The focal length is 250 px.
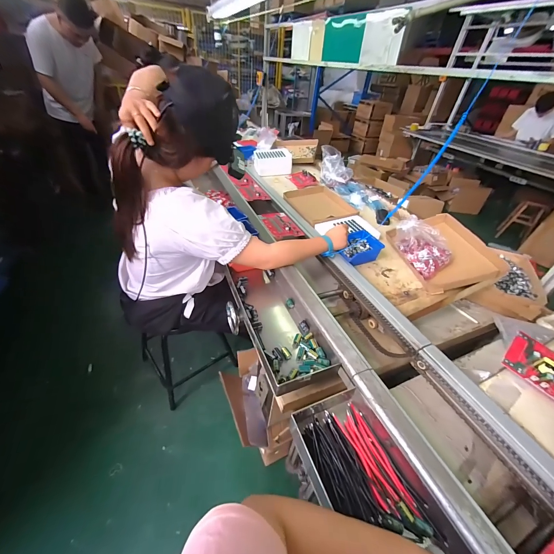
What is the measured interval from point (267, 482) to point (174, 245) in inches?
37.46

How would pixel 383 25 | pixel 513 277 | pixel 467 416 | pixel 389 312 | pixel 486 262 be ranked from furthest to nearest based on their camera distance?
pixel 383 25, pixel 513 277, pixel 486 262, pixel 389 312, pixel 467 416

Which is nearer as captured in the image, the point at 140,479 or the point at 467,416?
the point at 467,416

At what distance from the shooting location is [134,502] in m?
0.889

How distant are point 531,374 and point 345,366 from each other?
0.373 metres

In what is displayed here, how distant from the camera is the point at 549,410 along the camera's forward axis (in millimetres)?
483

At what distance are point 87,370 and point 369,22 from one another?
2274 millimetres

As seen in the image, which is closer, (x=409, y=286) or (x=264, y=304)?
(x=409, y=286)

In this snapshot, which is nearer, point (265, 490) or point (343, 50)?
point (265, 490)

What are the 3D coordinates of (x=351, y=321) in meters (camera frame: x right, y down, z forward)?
(0.228, 0.136, 0.780)

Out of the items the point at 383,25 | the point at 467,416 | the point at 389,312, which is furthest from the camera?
the point at 383,25

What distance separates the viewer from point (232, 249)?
2.285ft

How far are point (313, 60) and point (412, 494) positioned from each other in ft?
7.611

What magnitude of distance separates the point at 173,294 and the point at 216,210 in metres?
0.323

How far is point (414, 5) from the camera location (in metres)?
1.091

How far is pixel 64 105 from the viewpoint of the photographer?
1987 mm

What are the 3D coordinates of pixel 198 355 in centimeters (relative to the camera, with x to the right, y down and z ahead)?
(-45.6, 45.6, 148.3)

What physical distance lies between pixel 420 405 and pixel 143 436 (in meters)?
1.069

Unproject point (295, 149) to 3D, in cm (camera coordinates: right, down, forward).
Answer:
(12.1, -84.2, 167.4)

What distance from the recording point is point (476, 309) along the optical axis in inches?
33.54

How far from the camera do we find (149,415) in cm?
112.1

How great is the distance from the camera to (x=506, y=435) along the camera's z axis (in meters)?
0.454

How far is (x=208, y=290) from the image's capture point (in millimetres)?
876
